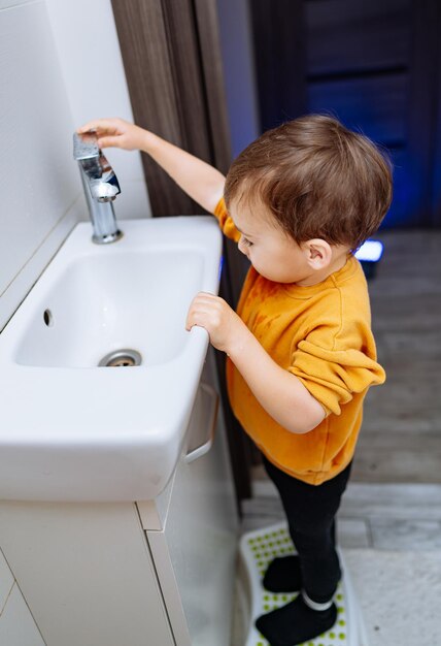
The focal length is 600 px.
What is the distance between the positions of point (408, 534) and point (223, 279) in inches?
31.5

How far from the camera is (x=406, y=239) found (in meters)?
2.77

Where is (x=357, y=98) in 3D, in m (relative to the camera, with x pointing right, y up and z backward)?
(0.59, 0.97, -2.58)

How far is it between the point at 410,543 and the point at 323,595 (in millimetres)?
375

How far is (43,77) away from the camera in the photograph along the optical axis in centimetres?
95

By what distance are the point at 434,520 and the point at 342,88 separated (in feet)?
6.05

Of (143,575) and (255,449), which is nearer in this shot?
(143,575)

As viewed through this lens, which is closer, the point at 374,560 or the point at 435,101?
the point at 374,560

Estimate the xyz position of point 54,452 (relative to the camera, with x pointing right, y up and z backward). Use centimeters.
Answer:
(-18, -14, -64)

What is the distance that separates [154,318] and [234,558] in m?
0.69

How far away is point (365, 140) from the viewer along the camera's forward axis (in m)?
0.75

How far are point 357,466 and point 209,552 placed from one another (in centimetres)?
72

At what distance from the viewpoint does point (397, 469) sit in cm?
164

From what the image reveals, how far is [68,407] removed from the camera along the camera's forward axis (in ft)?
2.20

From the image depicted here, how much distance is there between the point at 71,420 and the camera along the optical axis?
649 mm

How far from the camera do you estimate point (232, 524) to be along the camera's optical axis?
1.38m

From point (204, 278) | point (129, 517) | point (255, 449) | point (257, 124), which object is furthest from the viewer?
point (257, 124)

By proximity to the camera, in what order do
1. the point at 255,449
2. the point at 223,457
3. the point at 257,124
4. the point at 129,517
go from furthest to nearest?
the point at 257,124 → the point at 255,449 → the point at 223,457 → the point at 129,517

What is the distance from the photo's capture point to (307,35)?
246 cm

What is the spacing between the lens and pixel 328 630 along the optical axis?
120 centimetres

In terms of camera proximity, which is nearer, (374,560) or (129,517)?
(129,517)

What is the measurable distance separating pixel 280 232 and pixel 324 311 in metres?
0.13

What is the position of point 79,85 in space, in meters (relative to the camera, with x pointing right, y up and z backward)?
(-0.24, 0.41, -1.02)
